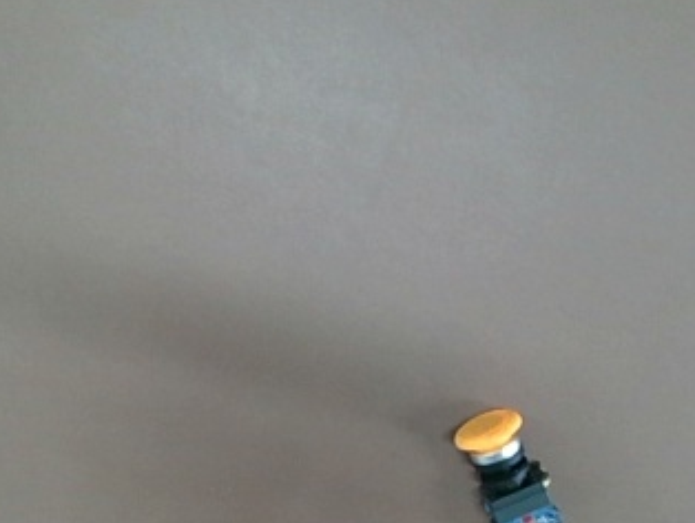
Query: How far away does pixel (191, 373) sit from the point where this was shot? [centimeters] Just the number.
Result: 48.0
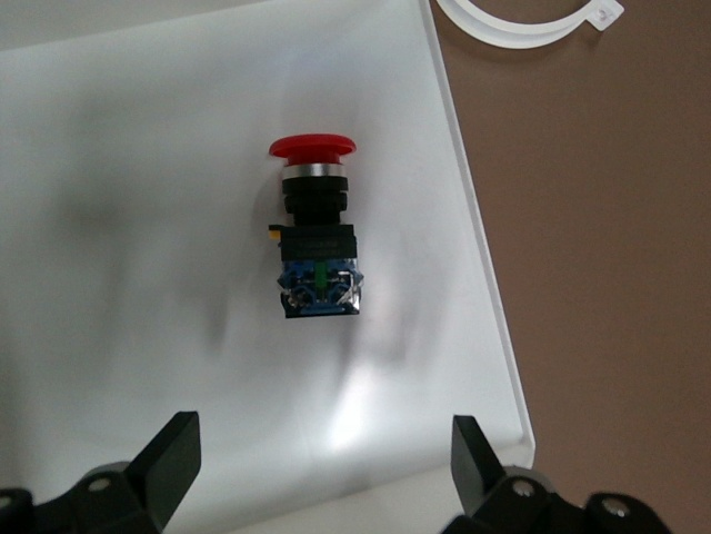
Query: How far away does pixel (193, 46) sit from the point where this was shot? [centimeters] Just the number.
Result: 20.9
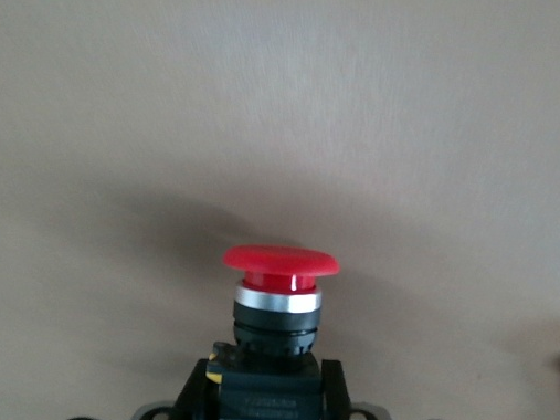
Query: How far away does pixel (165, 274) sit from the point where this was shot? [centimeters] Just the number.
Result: 18.2
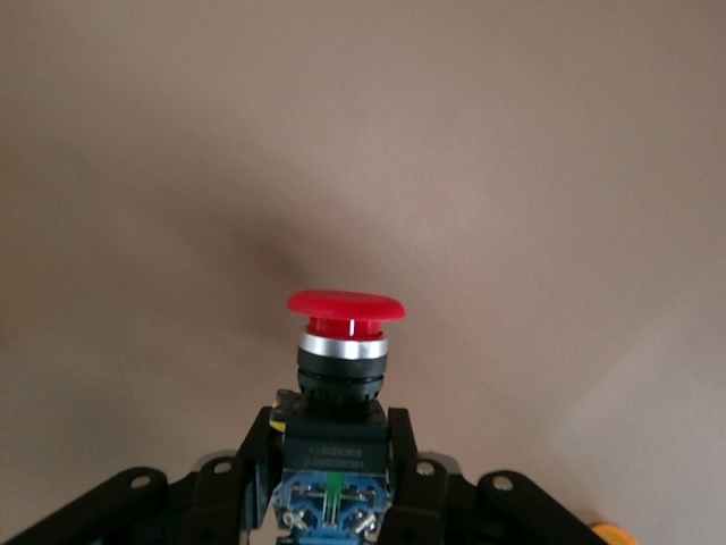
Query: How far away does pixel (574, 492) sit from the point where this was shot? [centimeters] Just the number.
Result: 36.2
